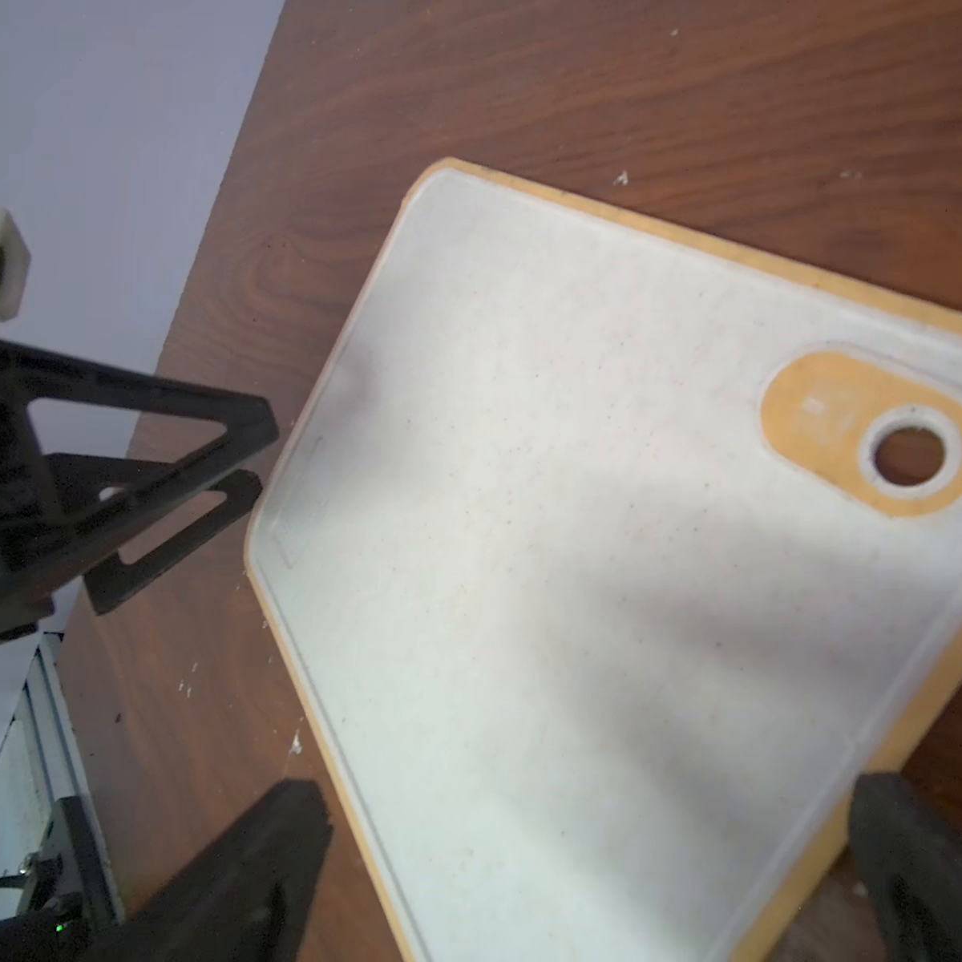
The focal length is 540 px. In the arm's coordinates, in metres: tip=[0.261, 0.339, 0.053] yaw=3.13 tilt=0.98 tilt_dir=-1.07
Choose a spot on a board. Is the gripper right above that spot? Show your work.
Board: at (612, 499)
Going straight down, the gripper lands at: (657, 769)
Gap right in the image ≈ -0.009 m
Gap up in the image ≈ 0.061 m
Image right, in the arm's axes = (cos(yaw), sin(yaw)) = (cos(3.13), sin(3.13)) = (-1.000, 0.012)
Image up, in the arm's axes = (-sin(yaw), cos(yaw)) = (-0.012, -1.000)
Move = gap right × image right + gap up × image up = -0.009 × (-1.000, 0.012) + 0.061 × (-0.012, -1.000) = (0.008, -0.061) m
Target = tip + move = (0.261, 0.339) + (0.008, -0.061) = (0.269, 0.278) m
Distance to move = √(0.008² + (-0.061)²) = 0.062 m
Lined up (within 0.02 m)? 0.062 ≥ 0.02, so no
